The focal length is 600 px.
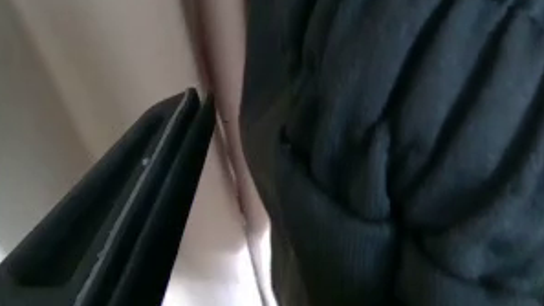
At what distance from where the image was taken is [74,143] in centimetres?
55.2

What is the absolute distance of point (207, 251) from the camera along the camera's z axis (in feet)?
2.49

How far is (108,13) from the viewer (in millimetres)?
432

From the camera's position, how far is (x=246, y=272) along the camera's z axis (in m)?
0.81
